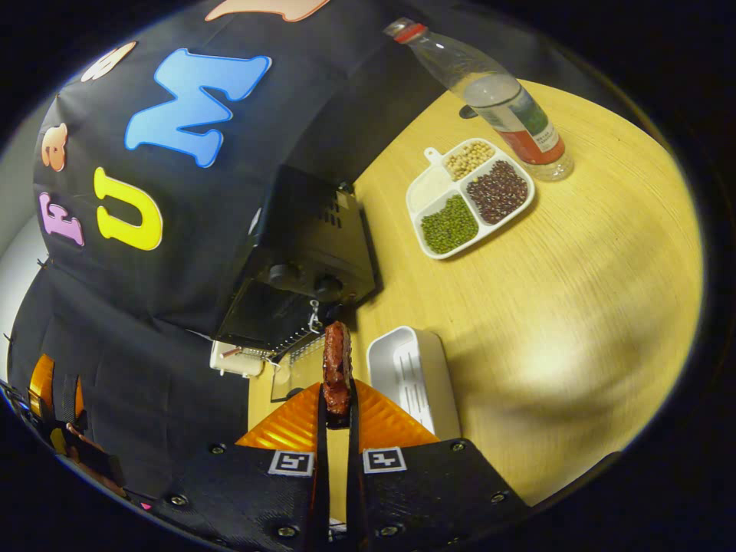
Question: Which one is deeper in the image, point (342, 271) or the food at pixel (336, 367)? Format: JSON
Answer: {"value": "point (342, 271)"}

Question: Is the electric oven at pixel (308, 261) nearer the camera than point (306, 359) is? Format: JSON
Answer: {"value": true}

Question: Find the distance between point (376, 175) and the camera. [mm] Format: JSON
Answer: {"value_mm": 447}

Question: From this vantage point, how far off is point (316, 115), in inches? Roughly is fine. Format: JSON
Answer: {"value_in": 14}

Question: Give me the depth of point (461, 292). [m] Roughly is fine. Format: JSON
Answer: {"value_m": 0.24}

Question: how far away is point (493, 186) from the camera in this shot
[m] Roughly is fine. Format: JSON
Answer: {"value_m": 0.22}

